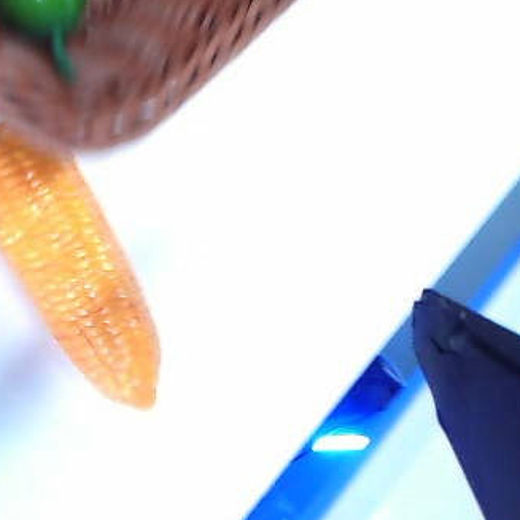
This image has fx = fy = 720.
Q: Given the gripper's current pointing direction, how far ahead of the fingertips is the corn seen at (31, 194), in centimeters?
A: Around 13.8 cm
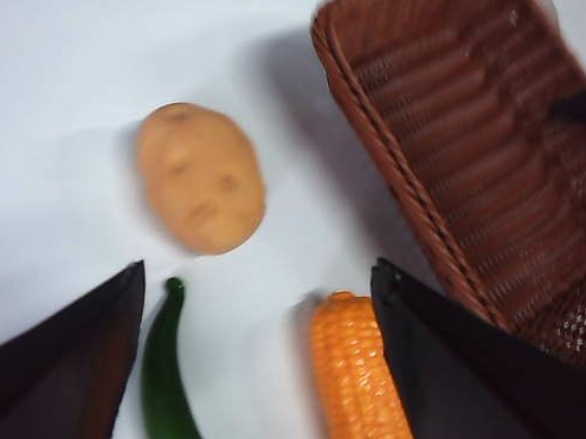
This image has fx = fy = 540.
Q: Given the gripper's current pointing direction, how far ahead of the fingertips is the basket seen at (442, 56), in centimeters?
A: Around 31.7 cm
